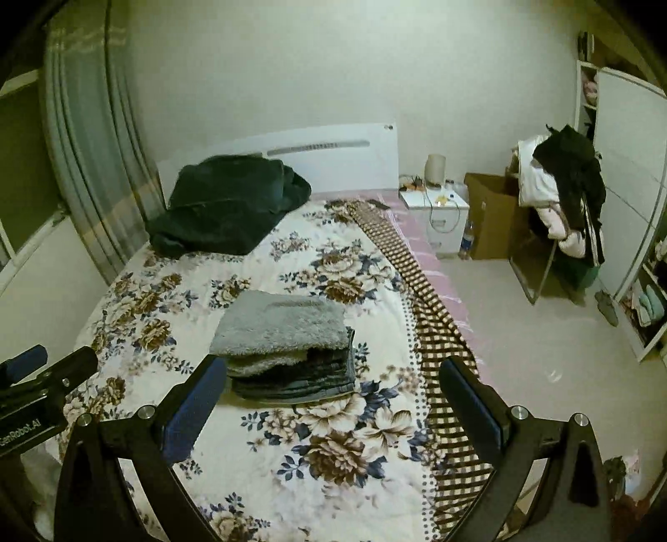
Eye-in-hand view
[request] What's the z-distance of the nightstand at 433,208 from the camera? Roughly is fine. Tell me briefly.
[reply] The depth is 1.4 metres.
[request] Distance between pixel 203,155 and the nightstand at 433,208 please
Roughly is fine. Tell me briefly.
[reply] Somewhere around 1.5 metres.
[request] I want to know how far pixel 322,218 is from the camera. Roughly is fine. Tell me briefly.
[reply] Depth: 1.2 metres.
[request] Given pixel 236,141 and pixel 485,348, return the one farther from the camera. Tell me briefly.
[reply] It would be pixel 236,141.
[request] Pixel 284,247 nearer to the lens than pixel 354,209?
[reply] yes
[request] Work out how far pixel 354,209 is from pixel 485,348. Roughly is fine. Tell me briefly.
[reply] It's about 1.0 metres.
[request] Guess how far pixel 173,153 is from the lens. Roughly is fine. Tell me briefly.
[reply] Roughly 1.3 metres.
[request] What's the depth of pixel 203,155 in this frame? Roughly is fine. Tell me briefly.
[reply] Close to 1.3 metres.
